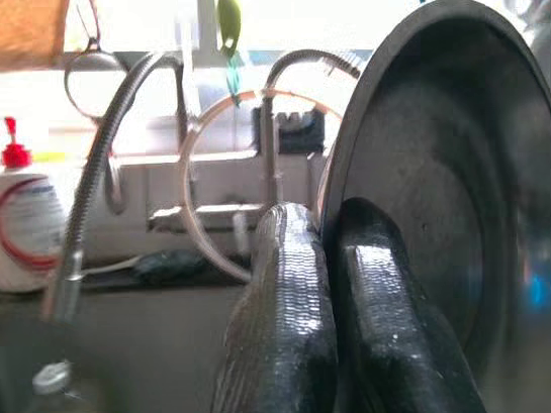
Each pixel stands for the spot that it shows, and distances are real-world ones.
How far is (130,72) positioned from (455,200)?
0.288 m

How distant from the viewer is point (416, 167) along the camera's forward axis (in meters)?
0.134

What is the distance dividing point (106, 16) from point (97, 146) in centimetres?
24.4

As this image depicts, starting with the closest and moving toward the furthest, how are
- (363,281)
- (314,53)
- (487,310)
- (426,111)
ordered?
(363,281) → (426,111) → (487,310) → (314,53)

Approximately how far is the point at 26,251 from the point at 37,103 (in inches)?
7.06

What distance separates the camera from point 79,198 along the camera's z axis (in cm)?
29.5

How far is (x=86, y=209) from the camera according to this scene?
0.977 feet

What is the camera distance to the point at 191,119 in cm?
44.6

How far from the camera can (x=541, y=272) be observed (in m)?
0.158

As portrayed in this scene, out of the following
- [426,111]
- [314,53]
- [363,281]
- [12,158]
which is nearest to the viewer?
[363,281]

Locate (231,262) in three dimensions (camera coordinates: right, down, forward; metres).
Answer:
(-0.051, 0.064, 0.464)

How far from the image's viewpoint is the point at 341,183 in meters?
0.084

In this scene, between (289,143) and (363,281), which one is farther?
(289,143)

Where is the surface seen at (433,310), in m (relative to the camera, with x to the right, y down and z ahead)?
(0.024, 0.016, 0.059)

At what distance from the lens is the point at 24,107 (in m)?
0.489

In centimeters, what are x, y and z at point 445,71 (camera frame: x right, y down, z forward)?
(5.6, -4.5, 12.8)

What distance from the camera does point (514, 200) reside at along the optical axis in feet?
0.525

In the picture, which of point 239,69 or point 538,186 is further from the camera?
point 239,69

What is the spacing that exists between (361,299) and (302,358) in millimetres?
15

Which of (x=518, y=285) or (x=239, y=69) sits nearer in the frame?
(x=518, y=285)

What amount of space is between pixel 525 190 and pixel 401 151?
2.72 inches

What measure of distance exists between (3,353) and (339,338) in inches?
20.34

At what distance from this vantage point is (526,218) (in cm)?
16.1
